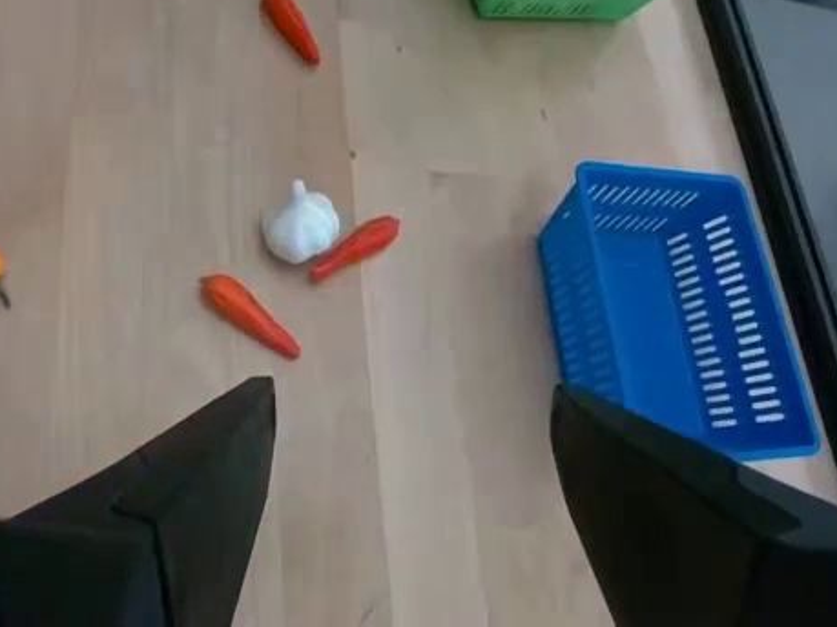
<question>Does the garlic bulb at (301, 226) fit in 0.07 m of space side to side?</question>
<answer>Yes</answer>
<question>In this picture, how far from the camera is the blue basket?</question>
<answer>Approx. 0.354 m</answer>
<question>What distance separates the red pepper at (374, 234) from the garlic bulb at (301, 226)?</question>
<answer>Approx. 0.044 m</answer>
